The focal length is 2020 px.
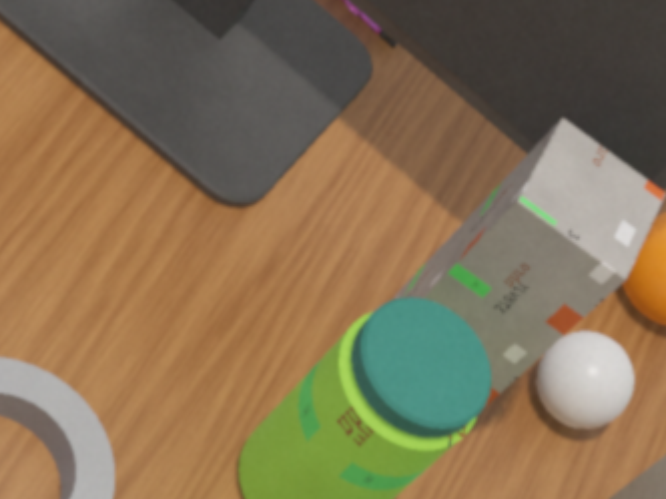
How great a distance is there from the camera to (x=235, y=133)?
118.4cm

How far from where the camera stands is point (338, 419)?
984mm

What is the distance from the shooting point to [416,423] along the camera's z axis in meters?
0.960

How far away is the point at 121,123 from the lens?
1162 mm

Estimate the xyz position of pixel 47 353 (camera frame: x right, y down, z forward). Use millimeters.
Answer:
(-148, 54, 1070)

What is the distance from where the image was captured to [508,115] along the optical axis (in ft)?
3.667

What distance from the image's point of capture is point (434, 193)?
1.241 m

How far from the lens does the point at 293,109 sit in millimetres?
1212

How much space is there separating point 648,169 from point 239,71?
264 millimetres

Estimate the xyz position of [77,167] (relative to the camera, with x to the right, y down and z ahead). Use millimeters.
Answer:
(-142, -46, 1137)

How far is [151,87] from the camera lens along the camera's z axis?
117.4 cm

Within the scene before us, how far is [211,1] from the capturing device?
119.7 centimetres

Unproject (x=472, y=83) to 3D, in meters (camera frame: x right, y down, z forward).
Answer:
(0.077, -0.092, 1.117)
